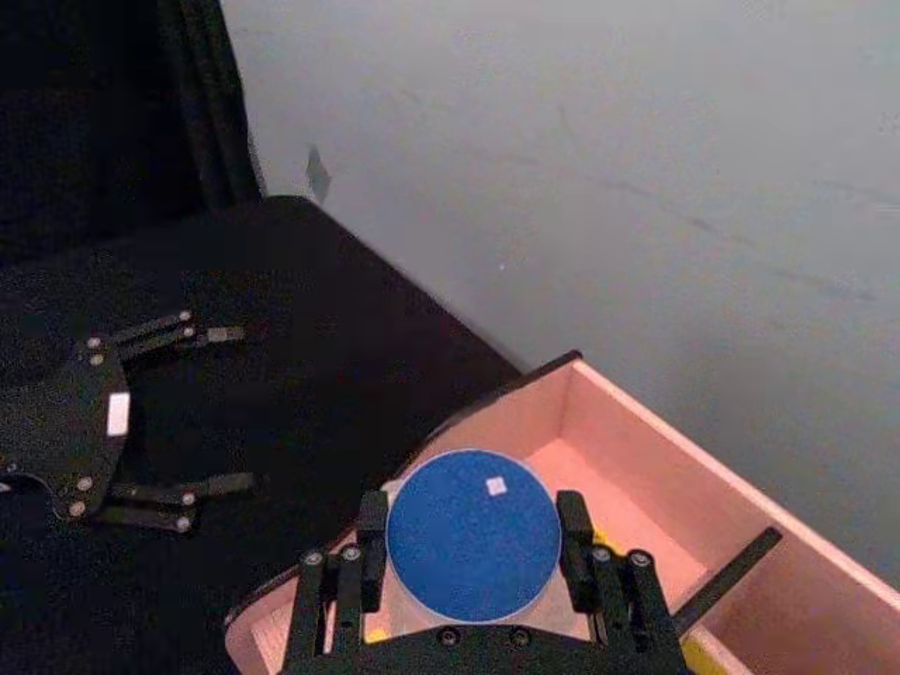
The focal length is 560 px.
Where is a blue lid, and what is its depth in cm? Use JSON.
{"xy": [473, 521], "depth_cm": 15.0}
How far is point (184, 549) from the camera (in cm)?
34.0
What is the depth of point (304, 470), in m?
0.387
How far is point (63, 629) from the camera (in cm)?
30.4
